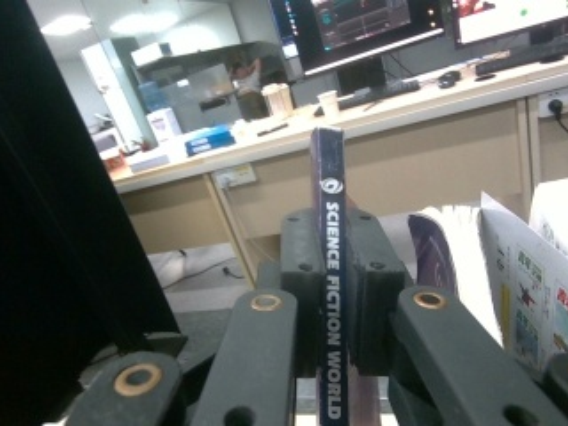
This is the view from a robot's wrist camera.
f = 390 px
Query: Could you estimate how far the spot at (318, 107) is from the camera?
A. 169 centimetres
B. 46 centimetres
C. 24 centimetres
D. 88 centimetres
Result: A. 169 centimetres
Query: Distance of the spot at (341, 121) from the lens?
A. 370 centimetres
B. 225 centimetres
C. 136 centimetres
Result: C. 136 centimetres
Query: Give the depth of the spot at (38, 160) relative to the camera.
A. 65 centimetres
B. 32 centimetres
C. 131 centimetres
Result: C. 131 centimetres
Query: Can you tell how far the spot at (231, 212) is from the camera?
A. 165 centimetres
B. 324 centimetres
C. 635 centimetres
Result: A. 165 centimetres
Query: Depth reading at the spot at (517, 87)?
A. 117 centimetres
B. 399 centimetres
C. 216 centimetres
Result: A. 117 centimetres
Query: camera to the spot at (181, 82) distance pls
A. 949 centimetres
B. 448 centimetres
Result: B. 448 centimetres
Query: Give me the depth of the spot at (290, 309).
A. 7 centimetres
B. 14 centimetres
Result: A. 7 centimetres
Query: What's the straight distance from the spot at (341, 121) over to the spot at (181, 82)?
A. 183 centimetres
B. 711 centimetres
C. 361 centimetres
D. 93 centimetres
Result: C. 361 centimetres
